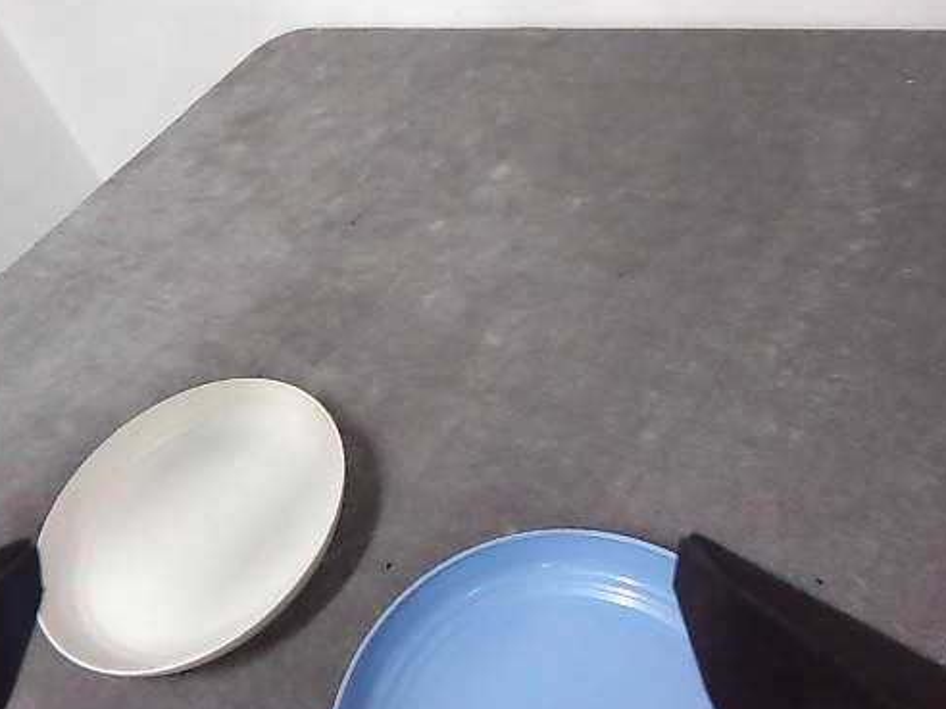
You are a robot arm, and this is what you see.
the blue plate near 523,684 sideways distance from gripper = right: 74 millimetres
left/right shift for the white plate near 191,527 = left: 100 millimetres
